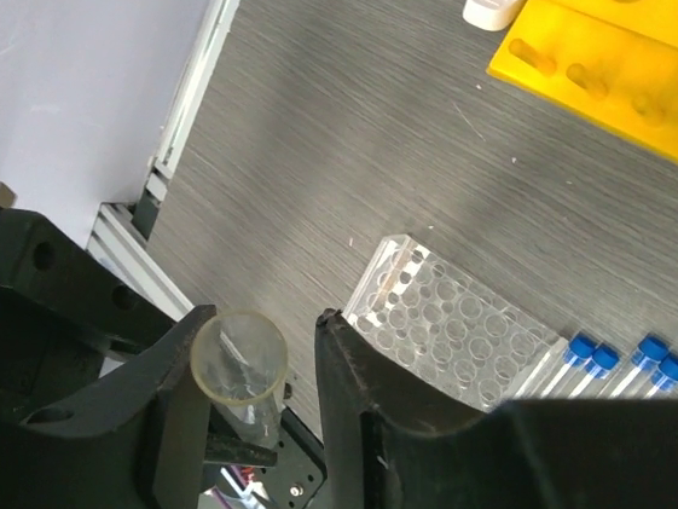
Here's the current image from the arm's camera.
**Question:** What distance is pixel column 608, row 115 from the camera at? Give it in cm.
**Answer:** 31.7

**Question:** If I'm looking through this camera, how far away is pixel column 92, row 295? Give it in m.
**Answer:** 0.146

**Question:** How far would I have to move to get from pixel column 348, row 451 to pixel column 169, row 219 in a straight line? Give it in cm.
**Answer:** 52.5

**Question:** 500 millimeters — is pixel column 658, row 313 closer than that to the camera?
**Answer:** Yes.

